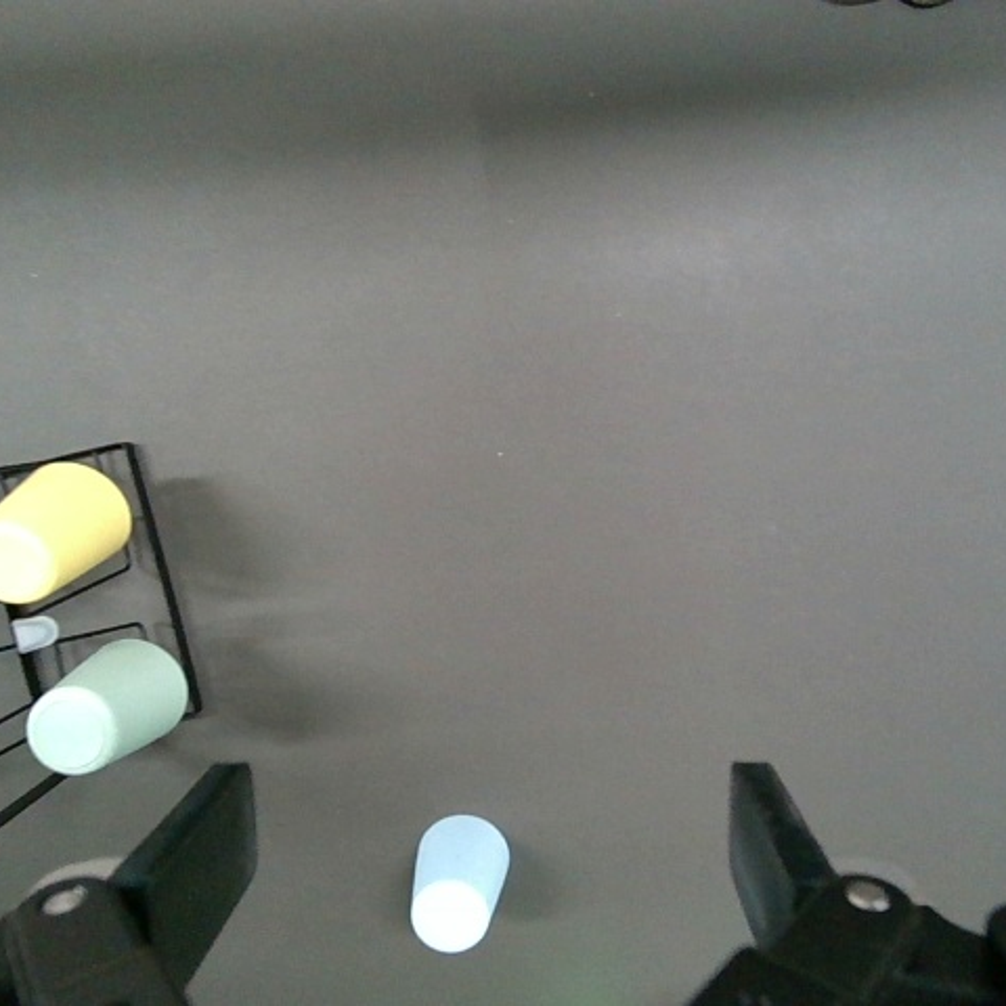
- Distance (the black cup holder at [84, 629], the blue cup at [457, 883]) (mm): 363
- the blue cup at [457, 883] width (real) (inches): 3
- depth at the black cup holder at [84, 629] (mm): 658
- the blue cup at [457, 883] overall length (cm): 10
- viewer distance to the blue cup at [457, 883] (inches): 23
